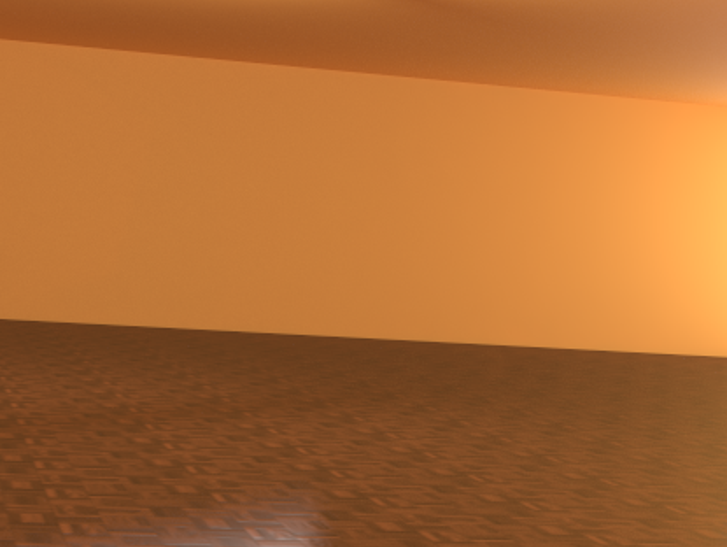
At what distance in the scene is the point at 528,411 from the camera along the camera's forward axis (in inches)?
256

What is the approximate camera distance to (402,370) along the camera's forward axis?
26.1 feet

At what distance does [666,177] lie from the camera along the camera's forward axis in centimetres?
1067

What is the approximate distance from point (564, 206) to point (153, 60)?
2925 millimetres

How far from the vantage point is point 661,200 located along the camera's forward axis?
35.0ft

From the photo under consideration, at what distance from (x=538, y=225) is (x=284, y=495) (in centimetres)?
657

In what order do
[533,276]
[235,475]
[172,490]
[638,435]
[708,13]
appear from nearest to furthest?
[172,490] → [235,475] → [638,435] → [708,13] → [533,276]

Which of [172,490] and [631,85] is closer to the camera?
[172,490]

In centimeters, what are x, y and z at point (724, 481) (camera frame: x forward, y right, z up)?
(493, 111, -64)

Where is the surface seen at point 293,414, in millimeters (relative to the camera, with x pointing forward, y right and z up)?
(5795, -261, -518)

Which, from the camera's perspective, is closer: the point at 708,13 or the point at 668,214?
the point at 708,13

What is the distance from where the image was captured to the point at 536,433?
576 cm

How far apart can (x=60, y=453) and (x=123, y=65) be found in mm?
5490

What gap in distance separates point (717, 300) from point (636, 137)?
1.26 m

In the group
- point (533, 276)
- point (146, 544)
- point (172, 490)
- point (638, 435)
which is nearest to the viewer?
point (146, 544)

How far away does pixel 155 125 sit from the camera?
382 inches

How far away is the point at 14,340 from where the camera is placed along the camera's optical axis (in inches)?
316

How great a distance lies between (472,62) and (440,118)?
121 centimetres

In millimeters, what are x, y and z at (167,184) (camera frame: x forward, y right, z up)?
(9734, -1237, 557)

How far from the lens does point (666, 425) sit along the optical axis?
6369mm

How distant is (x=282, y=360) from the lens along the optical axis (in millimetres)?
8055

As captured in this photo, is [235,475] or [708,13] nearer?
[235,475]

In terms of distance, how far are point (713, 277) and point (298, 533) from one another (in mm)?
7670
